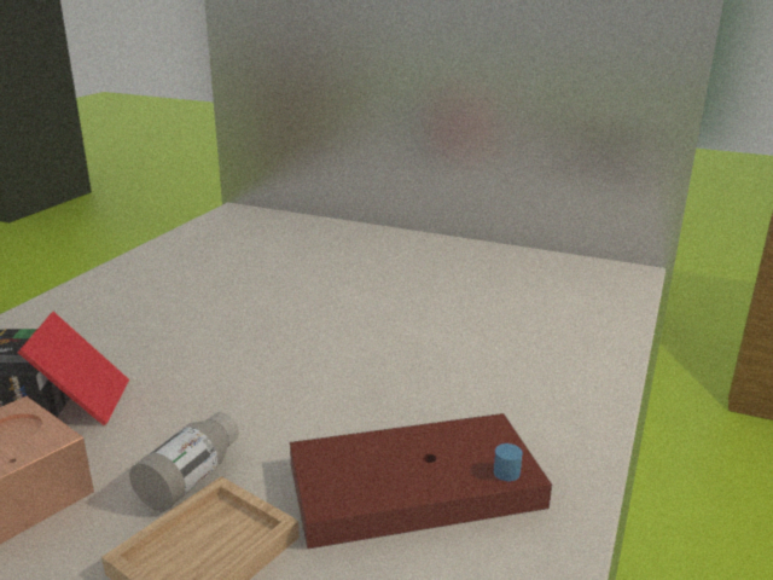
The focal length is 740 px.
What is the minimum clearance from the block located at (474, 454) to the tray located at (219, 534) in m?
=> approx. 0.004 m
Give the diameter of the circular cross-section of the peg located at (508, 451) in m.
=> approx. 0.021 m
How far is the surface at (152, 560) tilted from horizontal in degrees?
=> approx. 0°
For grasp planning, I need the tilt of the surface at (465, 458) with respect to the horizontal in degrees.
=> approx. 0°
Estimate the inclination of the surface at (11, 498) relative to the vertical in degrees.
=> approx. 0°
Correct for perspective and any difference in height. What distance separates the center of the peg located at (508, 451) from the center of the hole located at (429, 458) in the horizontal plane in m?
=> approx. 0.063 m
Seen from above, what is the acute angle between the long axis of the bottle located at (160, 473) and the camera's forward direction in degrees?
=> approx. 27°
